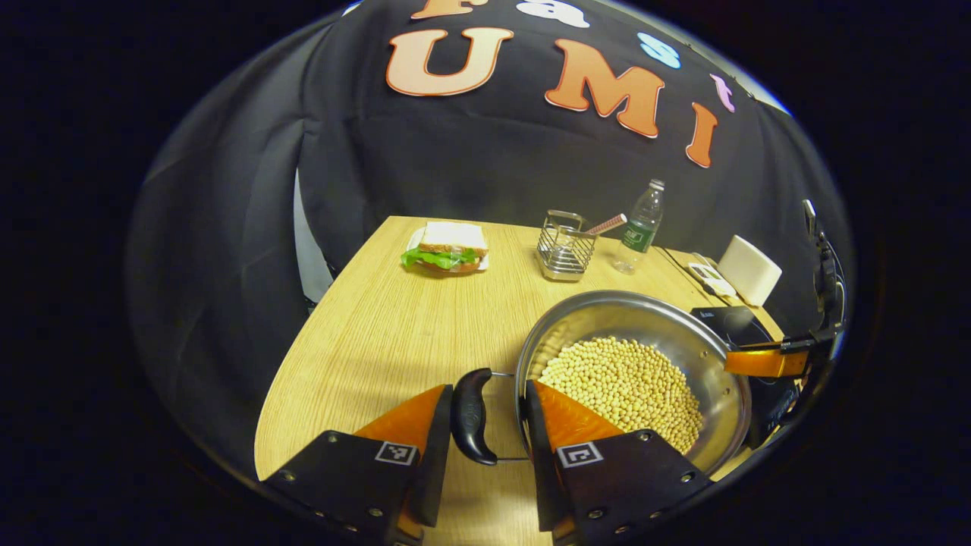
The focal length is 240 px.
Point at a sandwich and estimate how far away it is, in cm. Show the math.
Pixel: (450, 251)
Endpoints: (418, 244), (488, 250)
Apparent span = √((488 − 418)² + (250 − 244)²) = 70 px
Physical span ≈ 10.7 cm
Distance from the camera = focal length × physical span / apparent span = 240 × 10.7 / 70 = 36.7 cm
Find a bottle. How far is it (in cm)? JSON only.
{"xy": [645, 214], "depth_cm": 38.4}
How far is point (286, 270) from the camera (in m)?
0.461
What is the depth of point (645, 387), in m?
0.199
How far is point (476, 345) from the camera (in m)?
0.260
